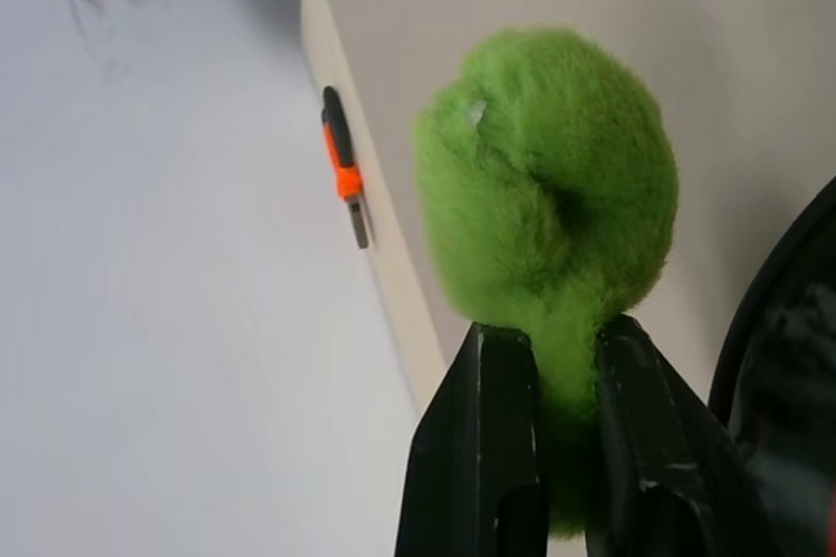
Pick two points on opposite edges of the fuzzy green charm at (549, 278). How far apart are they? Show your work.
True size ~ 3.2 cm
Edges: (456, 307), (669, 243)
Apparent size = sqrt((669 - 456)**2 + (307 - 243)**2) = 222 px
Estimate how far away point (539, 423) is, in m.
0.068
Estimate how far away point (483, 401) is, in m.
0.070
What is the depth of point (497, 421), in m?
0.067
